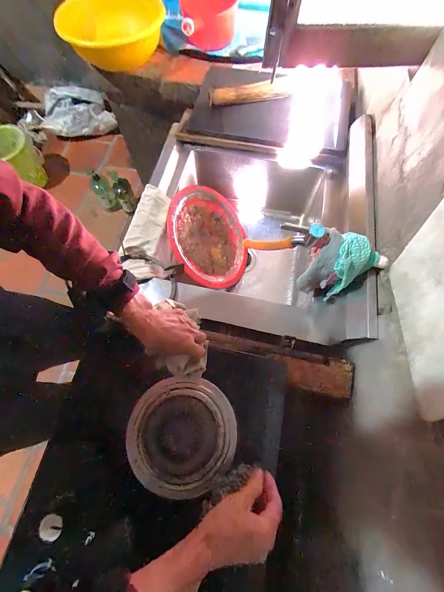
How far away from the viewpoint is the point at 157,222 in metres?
0.704

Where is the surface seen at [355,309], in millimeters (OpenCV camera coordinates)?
(302, 29, 585)

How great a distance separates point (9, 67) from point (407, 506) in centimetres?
291.1

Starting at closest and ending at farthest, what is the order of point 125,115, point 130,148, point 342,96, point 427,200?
point 427,200 → point 342,96 → point 125,115 → point 130,148

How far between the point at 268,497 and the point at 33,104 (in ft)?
8.605

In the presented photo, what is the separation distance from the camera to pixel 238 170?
0.844 metres

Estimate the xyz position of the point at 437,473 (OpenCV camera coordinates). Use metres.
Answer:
(0.249, 0.205, 0.299)

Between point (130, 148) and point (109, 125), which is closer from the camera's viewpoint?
point (130, 148)

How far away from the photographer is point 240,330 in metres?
0.583

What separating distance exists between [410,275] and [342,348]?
19.6 cm

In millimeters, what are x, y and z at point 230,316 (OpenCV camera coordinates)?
(21, 52, 644)

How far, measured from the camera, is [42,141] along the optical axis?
189.2 cm

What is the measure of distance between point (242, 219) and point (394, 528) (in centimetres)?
92.7

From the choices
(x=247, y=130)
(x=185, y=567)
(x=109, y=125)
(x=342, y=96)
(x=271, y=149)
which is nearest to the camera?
(x=185, y=567)

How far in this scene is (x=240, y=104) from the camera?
828 millimetres

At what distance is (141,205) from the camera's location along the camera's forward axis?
713 millimetres

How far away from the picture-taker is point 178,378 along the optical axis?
19.13 inches

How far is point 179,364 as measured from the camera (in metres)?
0.477

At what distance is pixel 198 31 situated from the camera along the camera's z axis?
1.281 m

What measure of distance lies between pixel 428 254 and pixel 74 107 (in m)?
2.273

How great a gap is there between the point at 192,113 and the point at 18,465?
1679 millimetres

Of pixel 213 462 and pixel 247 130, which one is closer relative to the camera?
pixel 213 462

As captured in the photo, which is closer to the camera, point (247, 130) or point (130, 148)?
point (247, 130)
